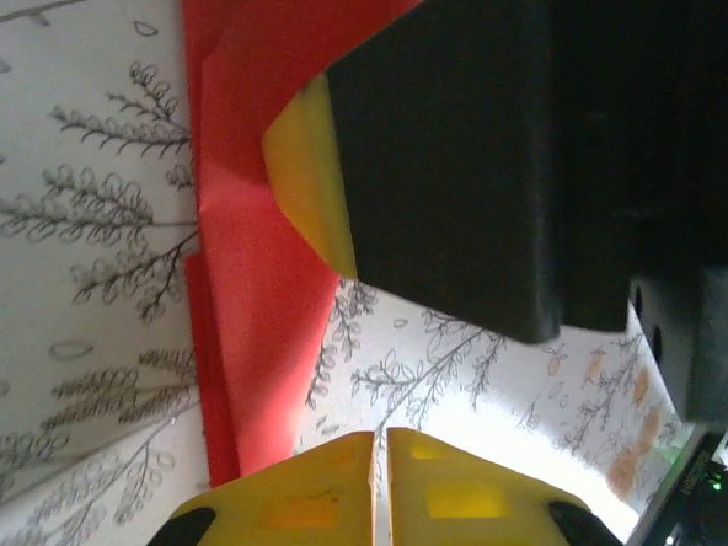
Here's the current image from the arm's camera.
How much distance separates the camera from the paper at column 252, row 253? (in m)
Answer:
It's roughly 0.113 m from the lens.
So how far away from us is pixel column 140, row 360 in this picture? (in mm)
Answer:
102 mm from the camera.
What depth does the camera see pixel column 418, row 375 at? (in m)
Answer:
Estimated at 0.156 m.
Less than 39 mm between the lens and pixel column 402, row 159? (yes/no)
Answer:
No.
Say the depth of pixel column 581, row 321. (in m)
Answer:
Roughly 0.079 m.
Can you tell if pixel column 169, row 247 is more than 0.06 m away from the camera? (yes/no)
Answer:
Yes.
